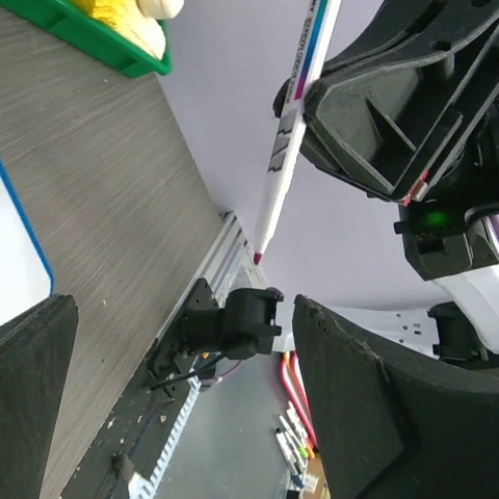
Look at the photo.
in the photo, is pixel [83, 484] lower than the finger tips Yep.
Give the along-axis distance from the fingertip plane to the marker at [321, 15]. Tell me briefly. Around 2.7 inches forward.
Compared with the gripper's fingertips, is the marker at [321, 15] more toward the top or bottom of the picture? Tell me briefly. The marker at [321, 15] is closer to the top edge than the gripper's fingertips.
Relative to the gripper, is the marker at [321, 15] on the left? Nope.
